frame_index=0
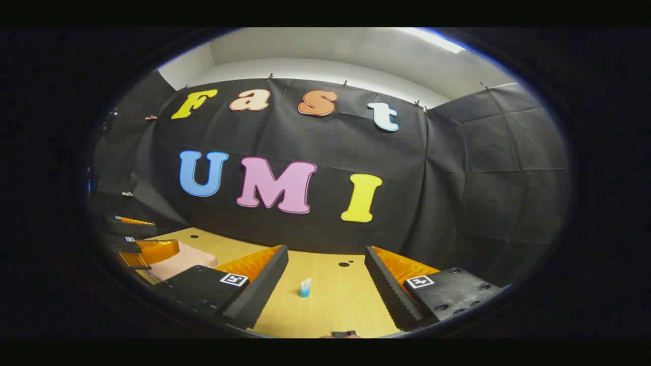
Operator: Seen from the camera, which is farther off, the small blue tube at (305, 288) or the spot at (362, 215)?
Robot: the spot at (362, 215)
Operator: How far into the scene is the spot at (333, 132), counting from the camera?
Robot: about 70.2 cm
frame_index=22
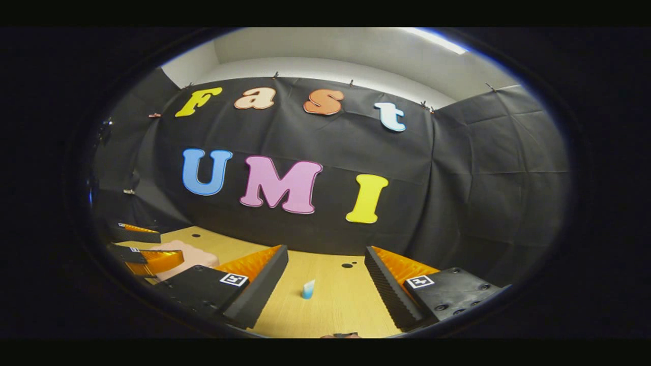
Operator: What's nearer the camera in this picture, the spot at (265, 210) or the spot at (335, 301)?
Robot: the spot at (335, 301)
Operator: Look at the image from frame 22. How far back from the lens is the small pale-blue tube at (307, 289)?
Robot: about 40.9 cm
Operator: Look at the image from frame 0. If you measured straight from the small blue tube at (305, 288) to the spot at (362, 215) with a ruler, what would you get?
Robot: about 48.5 cm
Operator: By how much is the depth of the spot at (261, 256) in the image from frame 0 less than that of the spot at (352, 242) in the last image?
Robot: 65.6 cm
